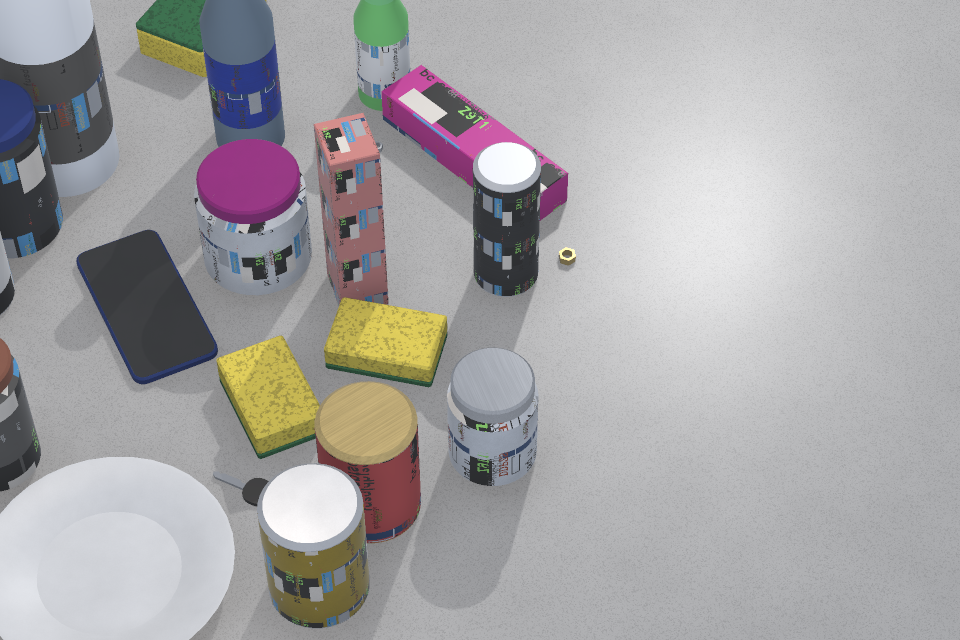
**Find out if the key at (246, 488) is farther than 400cm from the camera
Return a boolean.**
False

**What depth does the camera see the can at (506, 218) at? Report lengths in cm. Number only.**
167

**Along the viewing direction, how far away is the jar at (253, 217)? Report lengths in cm. Number only.**
167

**How far is the sponge at (386, 342) from me, looking through this camera? Report lengths in cm. Number only.**
168

**Would you say pixel (572, 9) lies more than 91cm from where the camera is? Return a boolean.**
True

**Distance between the sponge at (386, 342) and the jar at (253, 217) please
Report lengths in cm. Number only.**
14

**How far off is pixel (275, 582) from whoever took this picture? Report lengths in cm. Number only.**
152

